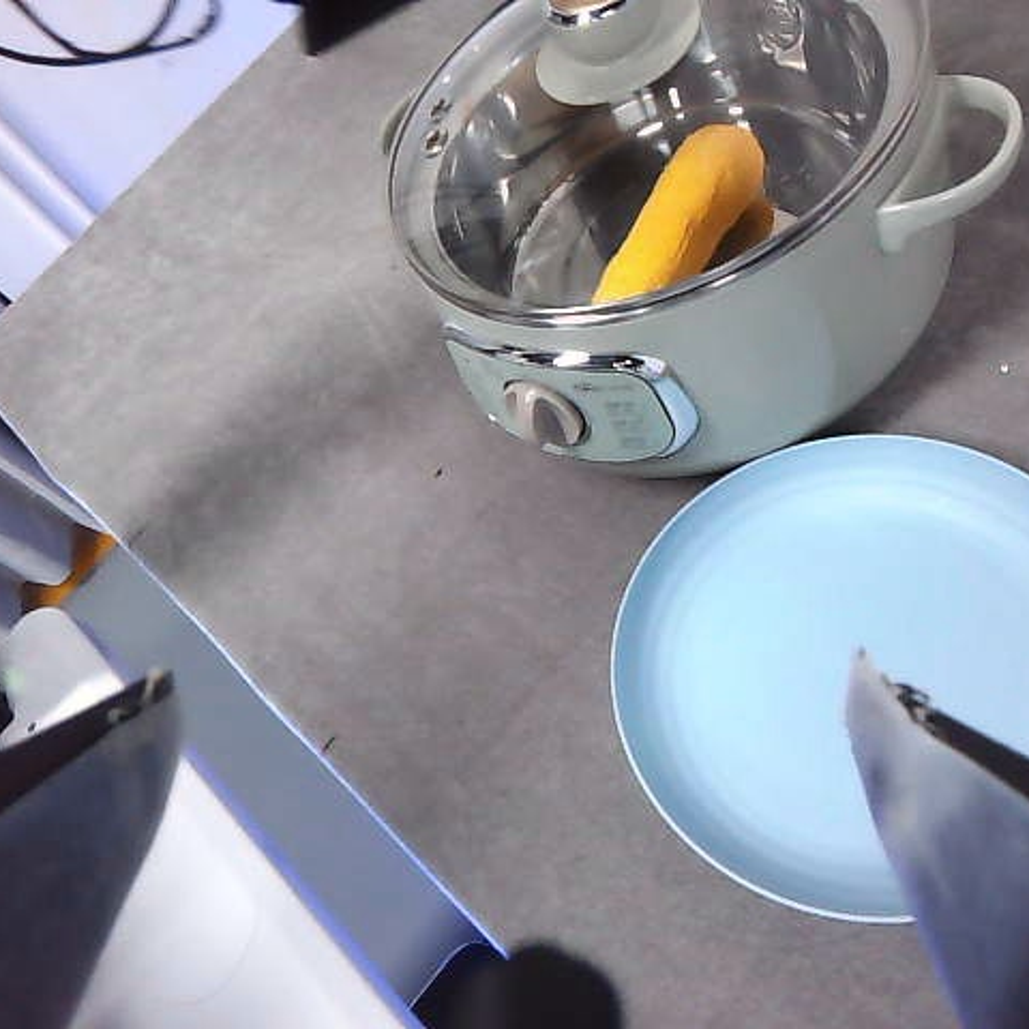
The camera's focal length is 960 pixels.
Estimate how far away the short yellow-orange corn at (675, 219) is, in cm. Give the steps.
True size ≈ 4.1 cm
Edge pixels: (648, 200), (718, 250)
Apparent size = √((718 − 648)² + (250 − 200)²) = 86 px
Distance = focal length × true size ÷ apparent size = 960 × 4.1 ÷ 86 = 45.8 cm
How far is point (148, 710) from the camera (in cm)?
11.7
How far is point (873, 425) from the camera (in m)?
0.459
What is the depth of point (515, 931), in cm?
40.3
